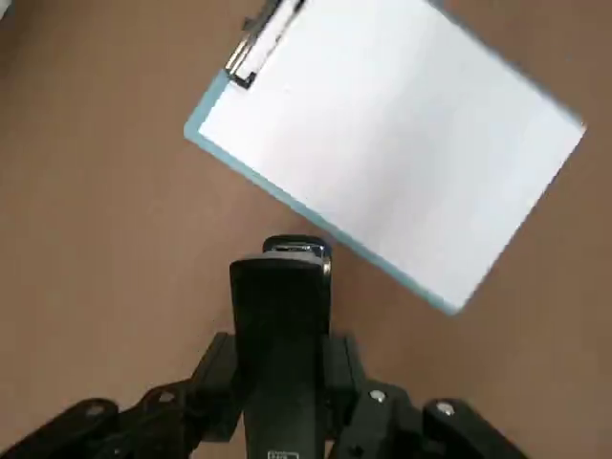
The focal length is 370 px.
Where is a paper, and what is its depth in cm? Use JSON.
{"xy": [383, 144], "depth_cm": 33.5}
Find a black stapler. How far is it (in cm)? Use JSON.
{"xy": [279, 335], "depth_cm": 12.5}
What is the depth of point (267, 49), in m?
0.32
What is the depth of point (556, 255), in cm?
35.9
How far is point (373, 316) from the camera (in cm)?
35.2
